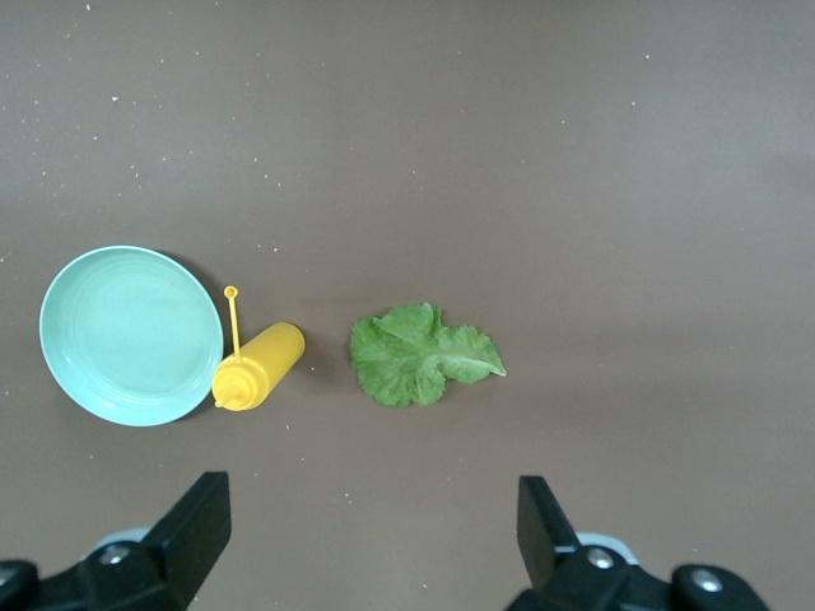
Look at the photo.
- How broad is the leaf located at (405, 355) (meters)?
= 0.140
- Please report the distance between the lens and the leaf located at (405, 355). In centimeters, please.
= 53.8
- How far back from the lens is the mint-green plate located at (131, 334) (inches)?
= 21.3
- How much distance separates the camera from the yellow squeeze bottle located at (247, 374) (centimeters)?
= 39.7
